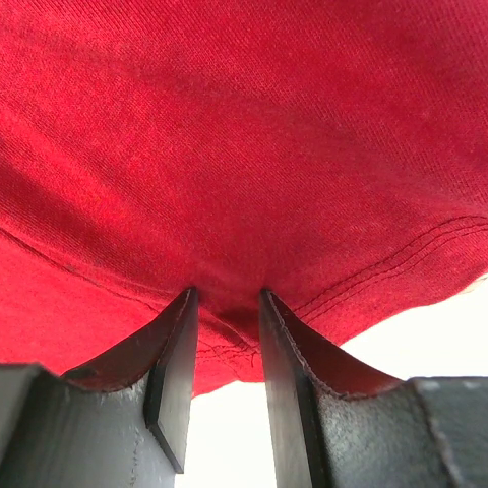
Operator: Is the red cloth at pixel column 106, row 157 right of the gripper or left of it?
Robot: It's left for the red cloth at pixel column 106, row 157.
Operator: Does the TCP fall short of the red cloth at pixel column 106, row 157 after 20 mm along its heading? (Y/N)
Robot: N
